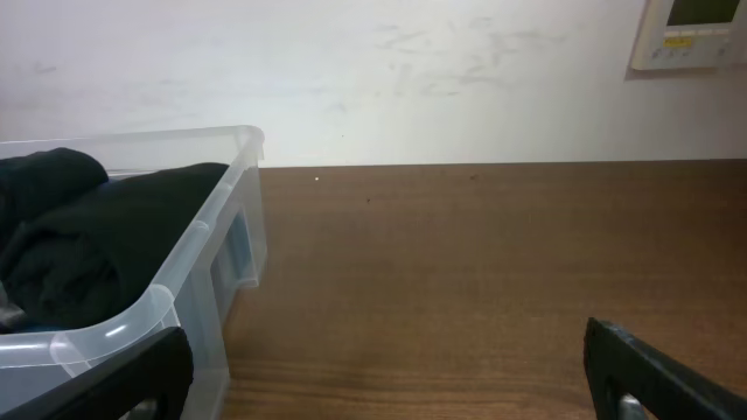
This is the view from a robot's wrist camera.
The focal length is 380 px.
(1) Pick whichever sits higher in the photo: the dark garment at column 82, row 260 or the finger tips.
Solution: the dark garment at column 82, row 260
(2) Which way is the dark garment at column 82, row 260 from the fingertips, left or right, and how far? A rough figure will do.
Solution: 6 inches left
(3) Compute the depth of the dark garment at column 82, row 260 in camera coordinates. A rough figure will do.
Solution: 8 inches
